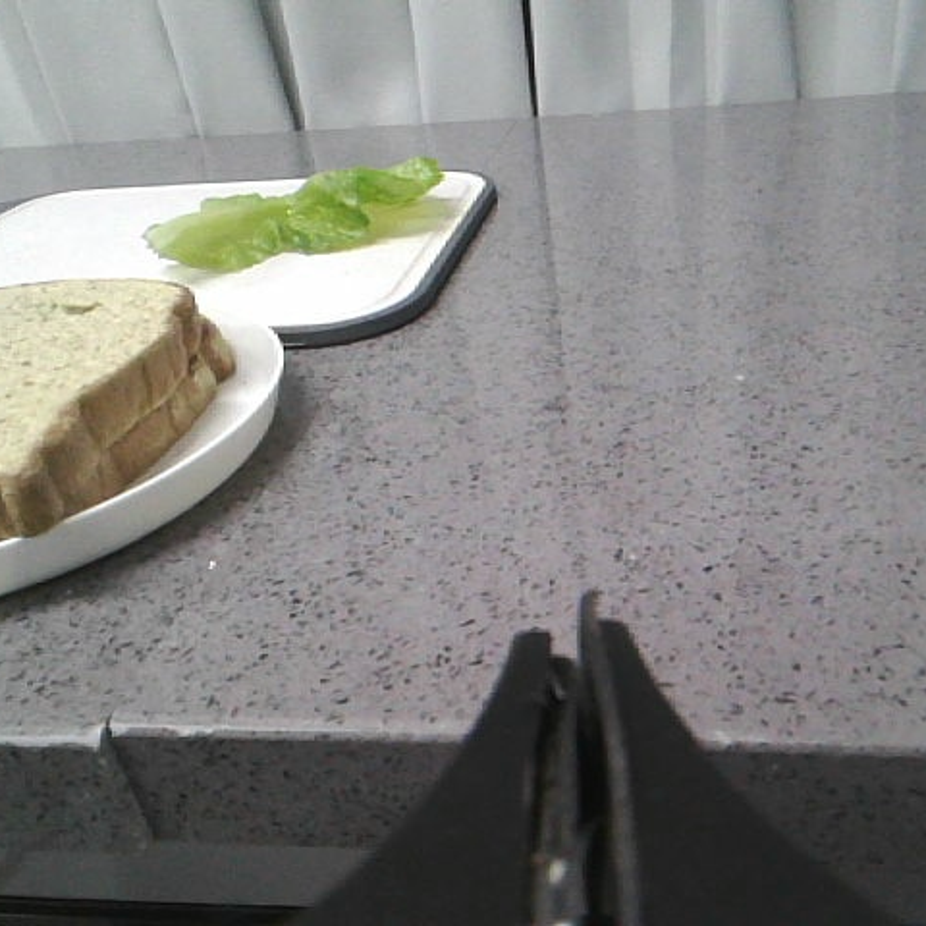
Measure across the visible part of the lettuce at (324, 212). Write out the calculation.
Physical span ≈ 13.7 cm
Opposite edges: (151, 245), (424, 194)
Span in pixels = √((424 − 151)² + (245 − 194)²) = 278 px
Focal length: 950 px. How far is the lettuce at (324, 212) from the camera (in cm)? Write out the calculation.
Depth = focal length × physical span / span in pixels = 950 × 13.7 / 278 = 46.8 cm
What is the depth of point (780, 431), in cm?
29.8
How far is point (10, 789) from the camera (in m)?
0.217
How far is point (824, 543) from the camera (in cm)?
24.6
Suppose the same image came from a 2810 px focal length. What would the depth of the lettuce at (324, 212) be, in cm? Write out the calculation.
Depth = focal length × physical span / span in pixels = 2810 × 13.7 / 278 = 138.5 cm
